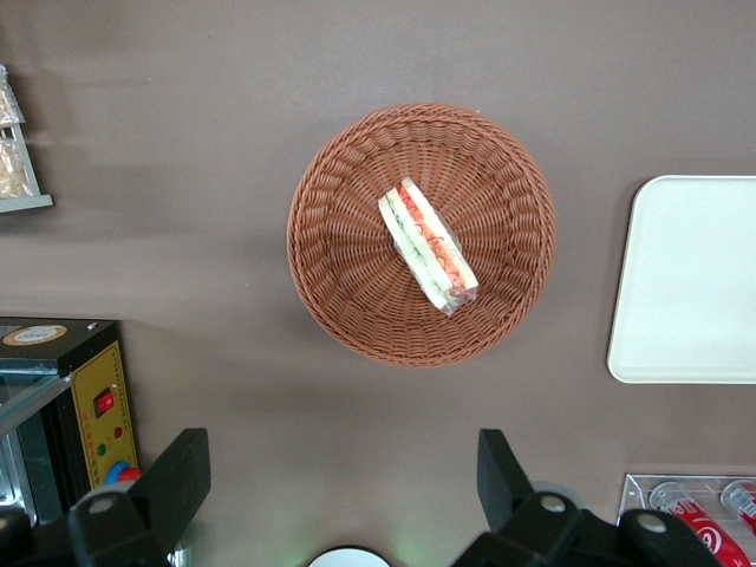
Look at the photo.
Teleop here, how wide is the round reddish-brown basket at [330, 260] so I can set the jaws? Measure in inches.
Around 11.4 inches

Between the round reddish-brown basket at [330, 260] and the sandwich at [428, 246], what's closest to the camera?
The sandwich

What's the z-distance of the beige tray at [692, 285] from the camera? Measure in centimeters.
Around 56.6 centimeters

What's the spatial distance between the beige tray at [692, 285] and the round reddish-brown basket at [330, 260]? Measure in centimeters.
Around 45.0 centimeters

